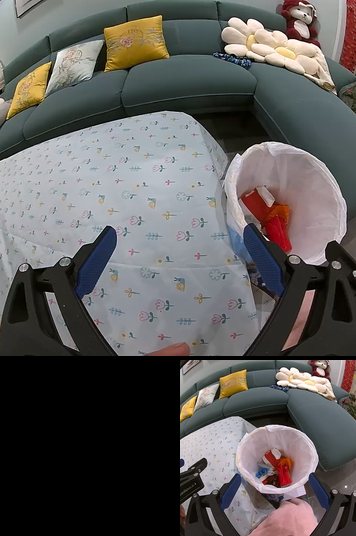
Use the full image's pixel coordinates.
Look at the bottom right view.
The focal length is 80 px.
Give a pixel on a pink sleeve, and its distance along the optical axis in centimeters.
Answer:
(288, 519), 13.0 centimeters

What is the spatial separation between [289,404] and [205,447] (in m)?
0.78

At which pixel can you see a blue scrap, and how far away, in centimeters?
(261, 471), 39.6 centimeters

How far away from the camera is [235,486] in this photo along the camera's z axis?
0.09 meters

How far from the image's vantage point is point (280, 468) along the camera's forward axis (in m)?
0.35

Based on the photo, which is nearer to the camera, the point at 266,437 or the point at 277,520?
the point at 277,520

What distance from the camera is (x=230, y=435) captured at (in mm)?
350

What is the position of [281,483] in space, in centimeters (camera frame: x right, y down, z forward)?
(5.6, 15.1, 32.9)

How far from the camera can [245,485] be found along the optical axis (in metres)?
0.23

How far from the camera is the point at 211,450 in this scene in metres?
0.31

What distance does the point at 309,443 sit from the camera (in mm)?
265

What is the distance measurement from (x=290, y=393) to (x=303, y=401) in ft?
0.80

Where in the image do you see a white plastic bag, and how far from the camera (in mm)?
[302, 446], 305 mm

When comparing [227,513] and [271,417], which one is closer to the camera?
[227,513]

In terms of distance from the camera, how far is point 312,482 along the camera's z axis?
90 millimetres

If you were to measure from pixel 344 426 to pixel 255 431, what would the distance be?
0.62 m

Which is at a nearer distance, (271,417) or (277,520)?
(277,520)

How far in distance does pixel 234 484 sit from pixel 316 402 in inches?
32.02

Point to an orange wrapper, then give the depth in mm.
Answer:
(285, 461), 385 mm

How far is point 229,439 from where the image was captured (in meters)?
0.34

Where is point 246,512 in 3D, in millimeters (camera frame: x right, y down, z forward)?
(-62, 174, 175)
